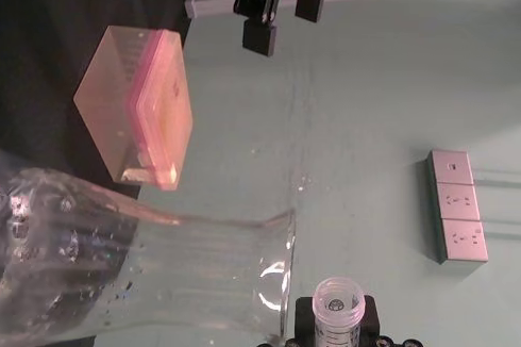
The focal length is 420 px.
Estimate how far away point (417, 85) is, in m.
1.06
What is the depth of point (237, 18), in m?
1.10
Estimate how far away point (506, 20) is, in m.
1.26
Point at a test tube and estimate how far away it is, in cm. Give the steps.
Pixel: (337, 297)
Opposite edges: (315, 336), (358, 334)
Size in pixels = sqrt((358 - 315)^2 + (336 - 334)^2) = 43 px
Physical size ≈ 1.5 cm
Depth = focal length * physical size / size in pixels = 420 * 1.5 / 43 = 14.7 cm
